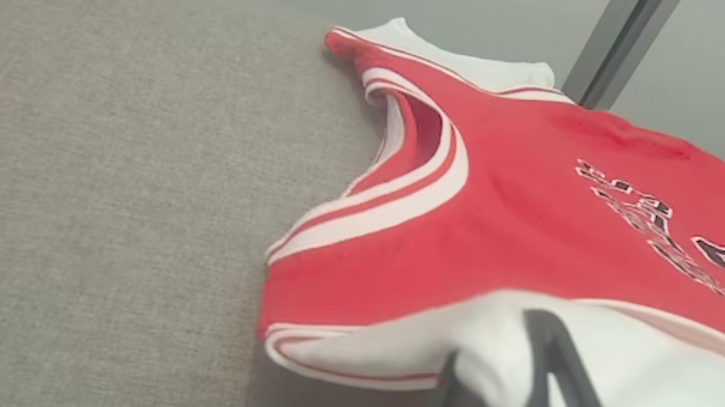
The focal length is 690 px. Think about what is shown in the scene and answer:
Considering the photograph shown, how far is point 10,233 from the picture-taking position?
240 millimetres

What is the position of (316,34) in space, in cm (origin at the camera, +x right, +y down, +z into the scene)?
(-2.5, -9.4, 41.2)

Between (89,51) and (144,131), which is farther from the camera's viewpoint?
(89,51)

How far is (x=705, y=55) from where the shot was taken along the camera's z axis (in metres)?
0.711

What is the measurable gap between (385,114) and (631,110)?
1.693ft

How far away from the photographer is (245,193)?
282 mm

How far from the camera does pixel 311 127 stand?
328 mm

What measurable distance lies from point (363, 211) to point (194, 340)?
6.7 centimetres

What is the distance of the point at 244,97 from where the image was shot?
33.2 centimetres

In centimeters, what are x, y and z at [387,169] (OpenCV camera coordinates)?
(1.1, -1.3, 29.3)

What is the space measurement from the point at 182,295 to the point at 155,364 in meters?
0.027

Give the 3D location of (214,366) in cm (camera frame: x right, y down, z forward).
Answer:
(-4.3, 4.9, 22.1)

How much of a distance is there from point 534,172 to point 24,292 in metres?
0.189

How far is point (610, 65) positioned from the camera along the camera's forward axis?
2.404 feet

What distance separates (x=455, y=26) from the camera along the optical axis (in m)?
0.713

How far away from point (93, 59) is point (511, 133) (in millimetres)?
181

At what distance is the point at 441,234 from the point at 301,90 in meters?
0.137

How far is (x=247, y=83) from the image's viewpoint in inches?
13.50

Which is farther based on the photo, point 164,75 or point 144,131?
point 164,75

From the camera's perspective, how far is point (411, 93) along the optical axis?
0.327 metres
